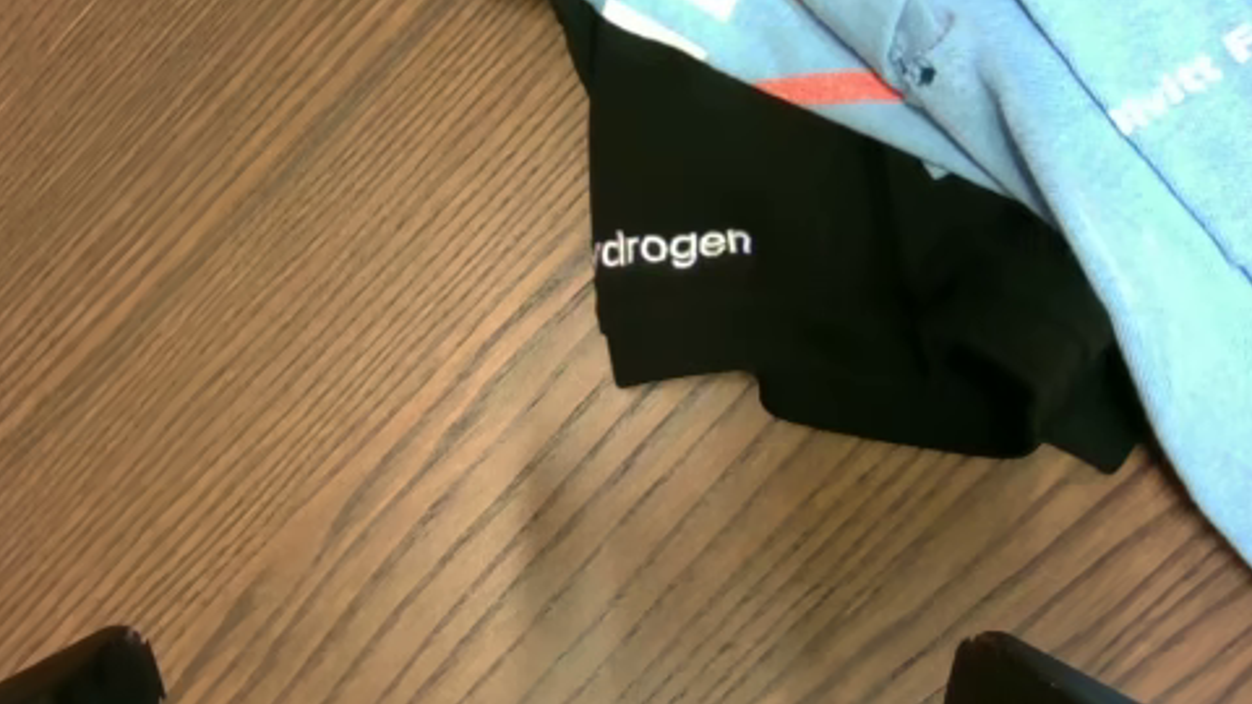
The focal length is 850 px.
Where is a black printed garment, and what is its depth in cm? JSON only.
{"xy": [820, 293], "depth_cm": 21.5}
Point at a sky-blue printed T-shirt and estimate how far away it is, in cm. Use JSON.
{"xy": [1185, 136], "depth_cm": 18.7}
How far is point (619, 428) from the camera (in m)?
0.234
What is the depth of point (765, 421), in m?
0.227
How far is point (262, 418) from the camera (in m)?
0.253
